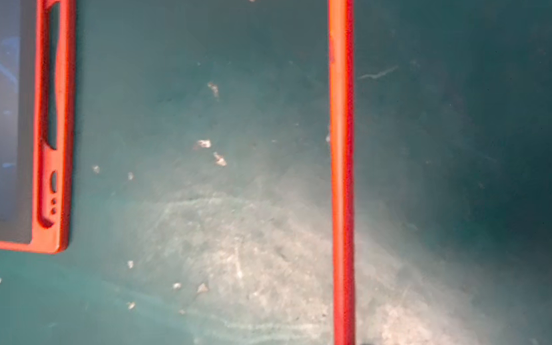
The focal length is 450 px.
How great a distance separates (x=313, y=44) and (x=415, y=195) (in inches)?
2.55

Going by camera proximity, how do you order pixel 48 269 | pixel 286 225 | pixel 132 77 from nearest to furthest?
pixel 286 225
pixel 132 77
pixel 48 269

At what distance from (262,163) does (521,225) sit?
96mm

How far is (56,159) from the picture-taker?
212 millimetres

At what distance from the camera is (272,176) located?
0.176 metres

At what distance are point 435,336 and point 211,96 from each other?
0.120 metres

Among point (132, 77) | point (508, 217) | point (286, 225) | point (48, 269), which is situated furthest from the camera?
point (48, 269)

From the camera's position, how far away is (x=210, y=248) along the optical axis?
0.189 metres

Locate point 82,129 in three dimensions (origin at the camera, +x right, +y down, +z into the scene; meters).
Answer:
(-0.082, -0.019, 0.207)

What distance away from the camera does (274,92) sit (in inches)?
6.82

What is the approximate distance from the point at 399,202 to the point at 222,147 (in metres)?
0.072

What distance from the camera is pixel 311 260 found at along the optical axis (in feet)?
0.568

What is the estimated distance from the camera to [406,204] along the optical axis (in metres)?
0.158

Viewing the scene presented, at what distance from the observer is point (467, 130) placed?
14.8cm

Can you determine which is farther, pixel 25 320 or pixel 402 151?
pixel 25 320

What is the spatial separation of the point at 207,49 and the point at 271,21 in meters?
0.029

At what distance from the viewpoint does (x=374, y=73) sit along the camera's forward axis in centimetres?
15.8

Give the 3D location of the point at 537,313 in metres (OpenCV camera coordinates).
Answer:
(0.089, 0.044, 0.145)

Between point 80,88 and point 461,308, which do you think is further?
point 80,88

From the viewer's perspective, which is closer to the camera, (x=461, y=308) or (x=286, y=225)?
(x=461, y=308)

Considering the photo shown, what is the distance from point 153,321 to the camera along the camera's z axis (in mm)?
201

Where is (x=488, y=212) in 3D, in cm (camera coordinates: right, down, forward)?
(7.4, 1.2, 14.8)

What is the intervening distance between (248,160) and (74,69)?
89 mm
